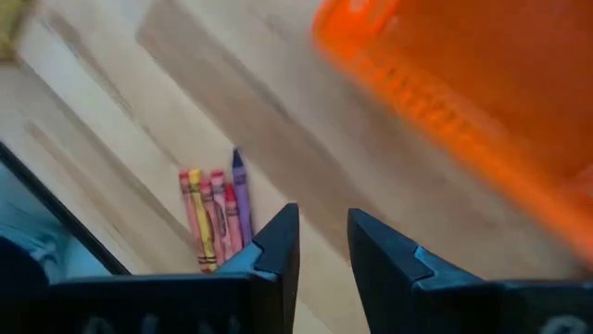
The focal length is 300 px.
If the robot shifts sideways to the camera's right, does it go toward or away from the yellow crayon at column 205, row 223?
Away from.
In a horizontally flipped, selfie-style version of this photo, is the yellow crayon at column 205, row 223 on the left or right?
Right.
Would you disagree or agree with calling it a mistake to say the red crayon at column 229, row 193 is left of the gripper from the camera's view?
Disagree.
